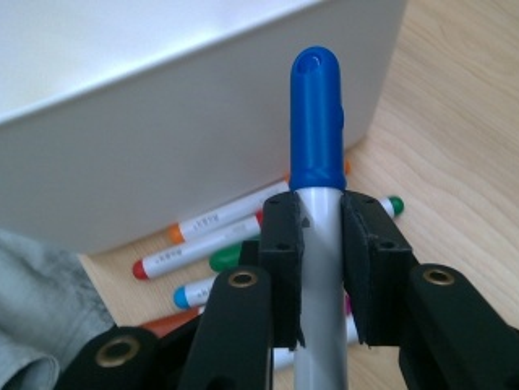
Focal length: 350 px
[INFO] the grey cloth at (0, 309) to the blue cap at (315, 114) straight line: 30.8 centimetres
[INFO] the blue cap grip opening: 1.5 centimetres
